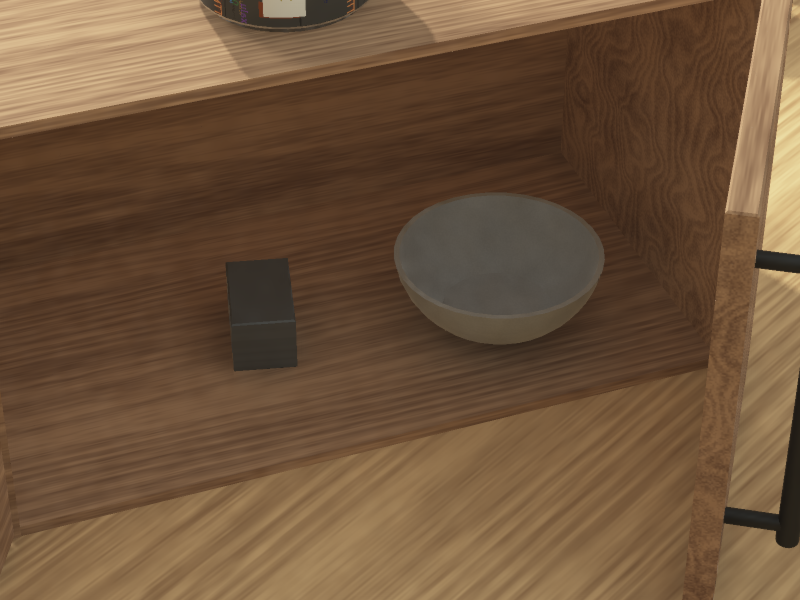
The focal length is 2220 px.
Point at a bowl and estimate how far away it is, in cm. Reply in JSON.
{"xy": [498, 265], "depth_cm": 123.0}
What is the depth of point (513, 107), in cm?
129.7
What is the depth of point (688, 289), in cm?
119.2
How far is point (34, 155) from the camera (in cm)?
120.1
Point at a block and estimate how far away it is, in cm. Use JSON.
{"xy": [261, 314], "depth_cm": 115.5}
